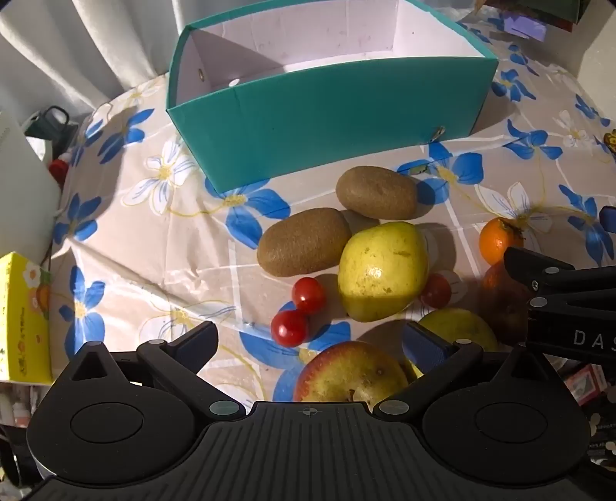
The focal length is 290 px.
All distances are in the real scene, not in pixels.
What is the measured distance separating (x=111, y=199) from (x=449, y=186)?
374 millimetres

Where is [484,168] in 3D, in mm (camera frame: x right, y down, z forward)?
(185, -90, 252)

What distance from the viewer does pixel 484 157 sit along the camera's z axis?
25.8 cm

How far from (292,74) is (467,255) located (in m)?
0.198

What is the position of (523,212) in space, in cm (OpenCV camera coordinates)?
(21.8, -4.3, 23.0)

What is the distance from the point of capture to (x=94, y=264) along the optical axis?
0.250m

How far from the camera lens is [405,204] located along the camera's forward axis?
21.1 cm

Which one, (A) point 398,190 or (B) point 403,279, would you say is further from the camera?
(A) point 398,190

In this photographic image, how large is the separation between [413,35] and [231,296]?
38.8 centimetres

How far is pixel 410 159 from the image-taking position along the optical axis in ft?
0.859

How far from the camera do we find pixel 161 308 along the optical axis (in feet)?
0.743

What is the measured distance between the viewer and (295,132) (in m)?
0.219

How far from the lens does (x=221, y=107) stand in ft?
0.583

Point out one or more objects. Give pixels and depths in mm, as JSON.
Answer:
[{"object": "red-and-yellow apple", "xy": [346, 374], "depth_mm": 145}, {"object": "big yellow-green pear-like fruit", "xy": [380, 269], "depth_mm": 168}, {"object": "open teal cardboard box", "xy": [330, 127], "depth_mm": 223}]

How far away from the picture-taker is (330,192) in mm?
255

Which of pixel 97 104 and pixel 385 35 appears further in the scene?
pixel 97 104

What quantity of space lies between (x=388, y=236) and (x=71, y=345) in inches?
12.78

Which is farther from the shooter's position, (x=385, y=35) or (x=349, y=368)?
(x=385, y=35)
